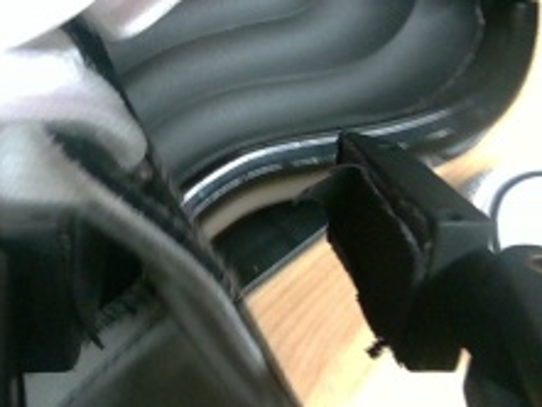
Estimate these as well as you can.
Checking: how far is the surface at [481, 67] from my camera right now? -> 188 mm
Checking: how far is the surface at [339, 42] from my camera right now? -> 190 mm
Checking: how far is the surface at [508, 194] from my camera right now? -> 236 mm
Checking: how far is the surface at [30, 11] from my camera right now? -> 91 mm
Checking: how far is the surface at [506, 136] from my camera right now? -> 295 mm
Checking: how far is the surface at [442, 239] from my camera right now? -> 83 mm
